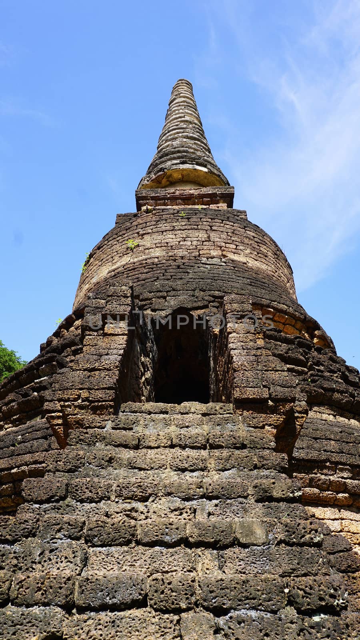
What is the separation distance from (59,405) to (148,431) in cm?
73

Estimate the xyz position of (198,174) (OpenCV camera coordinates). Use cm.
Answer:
(40, -318, 1090)

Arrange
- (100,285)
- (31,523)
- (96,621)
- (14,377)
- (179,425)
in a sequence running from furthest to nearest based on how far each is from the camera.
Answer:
(100,285) > (14,377) > (179,425) > (31,523) > (96,621)

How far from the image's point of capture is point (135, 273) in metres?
6.48

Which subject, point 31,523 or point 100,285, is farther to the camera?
point 100,285

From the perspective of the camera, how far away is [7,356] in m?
16.1

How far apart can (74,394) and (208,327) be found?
2.14 meters

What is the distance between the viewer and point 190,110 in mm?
15484

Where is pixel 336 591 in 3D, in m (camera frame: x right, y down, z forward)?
(0.63, 1.10, 2.02)

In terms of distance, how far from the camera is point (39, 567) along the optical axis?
6.76 ft

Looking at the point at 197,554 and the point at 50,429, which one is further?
the point at 50,429

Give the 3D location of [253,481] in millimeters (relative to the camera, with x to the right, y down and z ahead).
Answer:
(366, 802, 2488)

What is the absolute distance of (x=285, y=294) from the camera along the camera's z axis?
264 inches

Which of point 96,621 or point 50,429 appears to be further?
point 50,429

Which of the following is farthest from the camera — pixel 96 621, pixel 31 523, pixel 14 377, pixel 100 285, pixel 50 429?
pixel 100 285

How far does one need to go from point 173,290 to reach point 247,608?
4.05m

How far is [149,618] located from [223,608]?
29 cm

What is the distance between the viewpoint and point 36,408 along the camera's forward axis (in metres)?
4.86

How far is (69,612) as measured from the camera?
191 centimetres

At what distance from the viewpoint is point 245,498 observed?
2400 mm

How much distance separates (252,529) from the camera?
224 centimetres

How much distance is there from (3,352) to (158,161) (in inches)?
335

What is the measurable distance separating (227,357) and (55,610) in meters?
2.35
